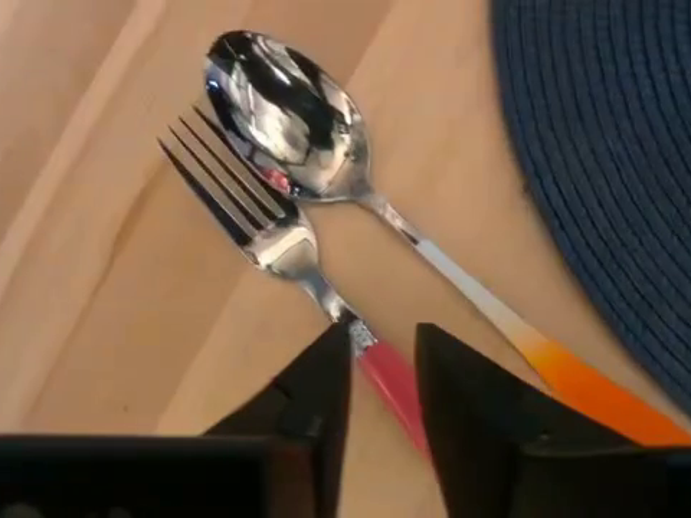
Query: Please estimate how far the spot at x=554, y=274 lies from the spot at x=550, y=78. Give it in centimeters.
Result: Roughly 7.2cm
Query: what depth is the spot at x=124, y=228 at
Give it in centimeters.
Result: Roughly 18.1cm
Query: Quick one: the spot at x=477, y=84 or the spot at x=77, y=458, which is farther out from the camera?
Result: The spot at x=477, y=84
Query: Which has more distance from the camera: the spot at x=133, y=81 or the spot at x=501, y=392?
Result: The spot at x=133, y=81
